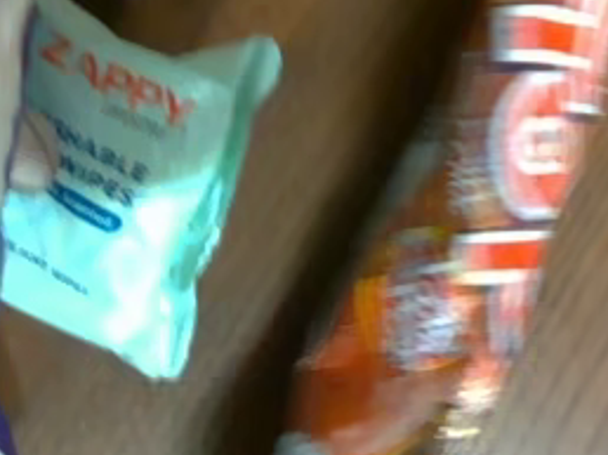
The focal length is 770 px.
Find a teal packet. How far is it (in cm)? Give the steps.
Location: (111, 234)
Edge pixels: (87, 340), (153, 53)
Size in pixels = sqrt((153 - 87)^2 + (340 - 53)^2) = 294 px
Actual size ≈ 6.5 cm
Distance = focal length * actual size / size in pixels = 770 * 6.5 / 294 = 17.0 cm
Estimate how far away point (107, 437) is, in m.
0.192
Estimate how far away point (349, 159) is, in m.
0.198
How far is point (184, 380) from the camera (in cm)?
19.4
